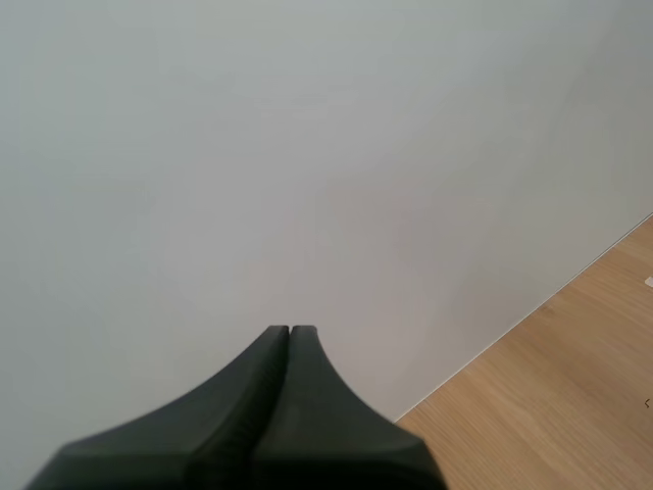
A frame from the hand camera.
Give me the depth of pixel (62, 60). 16.9 cm.
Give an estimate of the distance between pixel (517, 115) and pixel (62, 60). 30.1 cm.
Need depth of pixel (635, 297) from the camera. 47.7 cm.
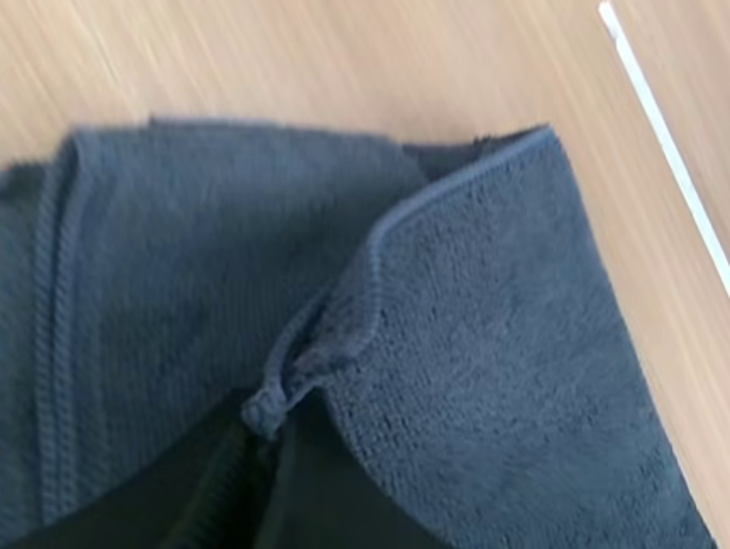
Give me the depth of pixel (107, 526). 6.9 cm.
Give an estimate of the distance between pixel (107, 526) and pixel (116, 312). 7.6 cm.
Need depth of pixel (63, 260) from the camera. 13.3 cm.
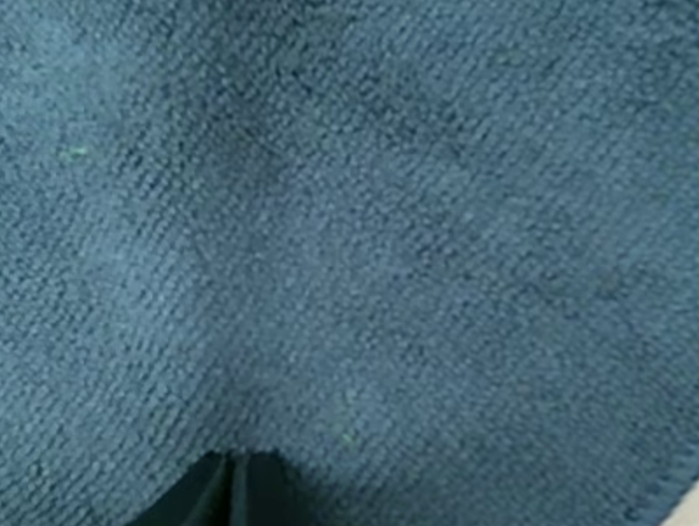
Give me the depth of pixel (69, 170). 11.6 cm.
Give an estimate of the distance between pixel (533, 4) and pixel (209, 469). 8.8 cm.
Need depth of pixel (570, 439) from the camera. 10.8 cm.
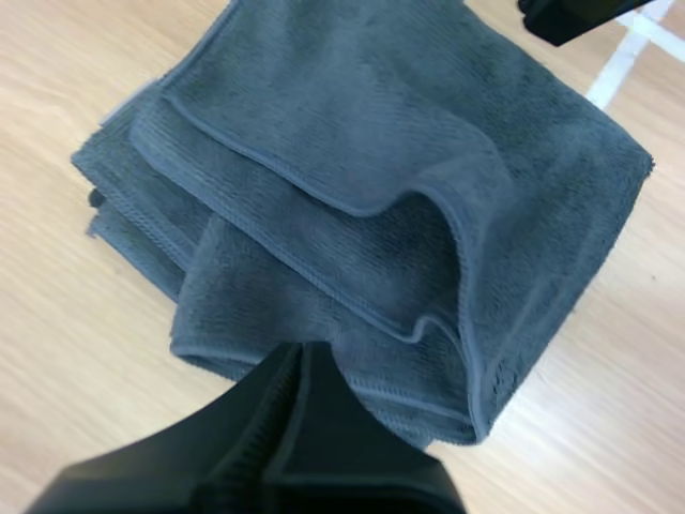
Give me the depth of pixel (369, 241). 16.9 cm.
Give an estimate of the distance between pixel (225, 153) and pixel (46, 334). 11.0 cm.
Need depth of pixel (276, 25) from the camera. 17.9 cm.
